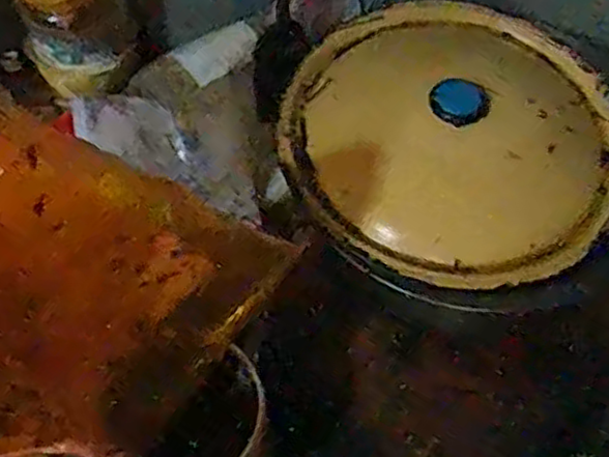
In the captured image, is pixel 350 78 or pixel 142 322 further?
pixel 350 78

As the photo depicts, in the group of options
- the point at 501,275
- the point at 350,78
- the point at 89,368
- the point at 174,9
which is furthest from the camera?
the point at 174,9

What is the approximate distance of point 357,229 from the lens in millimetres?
513

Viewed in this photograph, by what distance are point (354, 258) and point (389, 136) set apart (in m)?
0.097

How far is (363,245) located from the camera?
0.500 metres

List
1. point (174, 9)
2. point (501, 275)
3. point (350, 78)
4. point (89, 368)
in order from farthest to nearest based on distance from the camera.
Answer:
point (174, 9) > point (350, 78) > point (501, 275) > point (89, 368)

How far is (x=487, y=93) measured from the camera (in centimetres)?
54.1

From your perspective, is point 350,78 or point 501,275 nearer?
point 501,275

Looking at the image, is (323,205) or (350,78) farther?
(350,78)

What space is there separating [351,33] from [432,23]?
7.2cm

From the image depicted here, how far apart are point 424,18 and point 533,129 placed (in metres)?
0.156

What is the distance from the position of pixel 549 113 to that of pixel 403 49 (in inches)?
5.12

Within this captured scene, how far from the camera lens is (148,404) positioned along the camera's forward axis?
0.446 meters

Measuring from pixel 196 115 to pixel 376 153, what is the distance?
209mm

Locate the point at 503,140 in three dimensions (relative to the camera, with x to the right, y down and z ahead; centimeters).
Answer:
(14.5, -6.4, 52.3)

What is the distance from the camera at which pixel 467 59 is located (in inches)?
22.54

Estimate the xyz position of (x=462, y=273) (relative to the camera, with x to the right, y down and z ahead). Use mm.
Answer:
(109, 31, 495)

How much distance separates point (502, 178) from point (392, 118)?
0.302 ft

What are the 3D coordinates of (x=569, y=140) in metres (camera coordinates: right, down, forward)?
(0.194, -0.064, 0.527)

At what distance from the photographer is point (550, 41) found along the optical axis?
1.982ft

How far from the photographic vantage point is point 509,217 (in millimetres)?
520

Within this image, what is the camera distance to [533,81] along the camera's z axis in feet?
1.788

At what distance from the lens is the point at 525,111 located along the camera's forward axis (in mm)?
529
